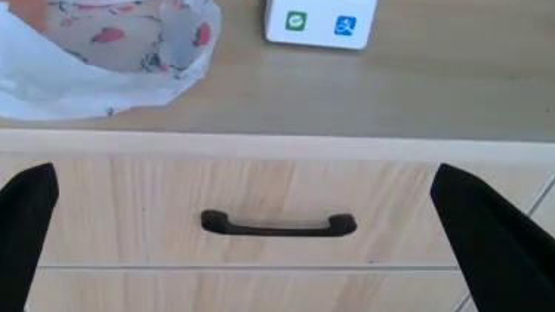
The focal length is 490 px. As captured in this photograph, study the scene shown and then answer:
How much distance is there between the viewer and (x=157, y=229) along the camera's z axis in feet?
1.33

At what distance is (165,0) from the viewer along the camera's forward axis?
0.48 m

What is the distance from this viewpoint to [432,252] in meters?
0.48

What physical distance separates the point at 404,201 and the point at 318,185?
0.266ft

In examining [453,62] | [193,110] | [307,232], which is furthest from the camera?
[453,62]

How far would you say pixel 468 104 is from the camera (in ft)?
1.48

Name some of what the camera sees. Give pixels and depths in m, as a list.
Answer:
- pale wooden worktop [450, 86]: 0.472 m

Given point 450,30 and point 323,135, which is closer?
point 323,135

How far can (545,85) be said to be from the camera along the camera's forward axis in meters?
0.50

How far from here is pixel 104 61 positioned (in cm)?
40.6

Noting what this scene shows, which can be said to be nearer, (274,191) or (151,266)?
(274,191)

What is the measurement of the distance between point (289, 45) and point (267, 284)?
0.23 meters

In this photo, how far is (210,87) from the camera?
1.326 feet

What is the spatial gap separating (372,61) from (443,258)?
201mm

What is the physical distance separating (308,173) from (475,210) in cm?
27.5

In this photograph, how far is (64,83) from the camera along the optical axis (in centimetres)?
28.9

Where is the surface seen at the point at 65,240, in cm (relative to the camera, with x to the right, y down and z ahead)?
(-18.1, 7.3, 39.7)

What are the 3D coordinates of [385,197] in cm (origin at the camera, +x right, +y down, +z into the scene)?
(9.0, 3.6, 42.3)
